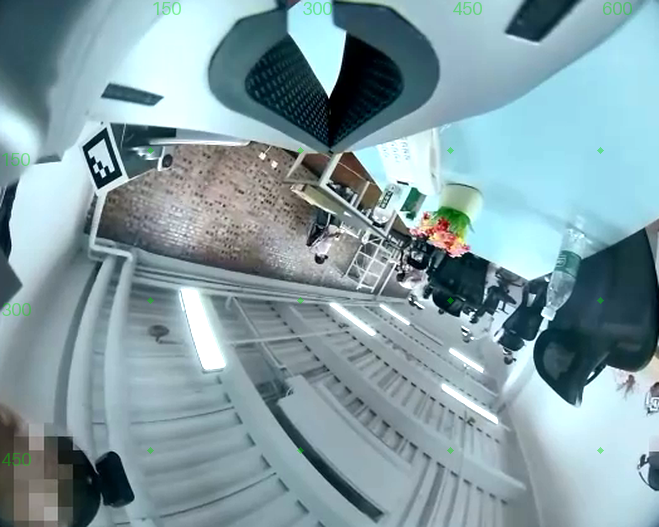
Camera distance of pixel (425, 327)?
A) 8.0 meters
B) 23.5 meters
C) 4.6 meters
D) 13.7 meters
C) 4.6 meters
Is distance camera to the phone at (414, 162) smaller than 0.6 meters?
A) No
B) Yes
B) Yes
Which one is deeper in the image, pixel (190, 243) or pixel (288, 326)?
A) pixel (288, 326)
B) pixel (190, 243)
A) pixel (288, 326)
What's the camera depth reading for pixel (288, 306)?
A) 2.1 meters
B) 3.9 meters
B) 3.9 meters
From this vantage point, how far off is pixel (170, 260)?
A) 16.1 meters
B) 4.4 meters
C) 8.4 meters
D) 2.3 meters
D) 2.3 meters
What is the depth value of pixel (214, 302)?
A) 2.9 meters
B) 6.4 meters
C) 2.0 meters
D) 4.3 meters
A) 2.9 meters
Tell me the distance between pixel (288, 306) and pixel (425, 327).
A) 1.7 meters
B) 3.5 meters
B) 3.5 meters
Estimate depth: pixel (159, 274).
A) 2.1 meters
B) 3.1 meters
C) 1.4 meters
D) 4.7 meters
A) 2.1 meters
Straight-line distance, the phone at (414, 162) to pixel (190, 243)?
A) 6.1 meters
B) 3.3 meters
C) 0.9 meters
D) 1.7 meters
B) 3.3 meters
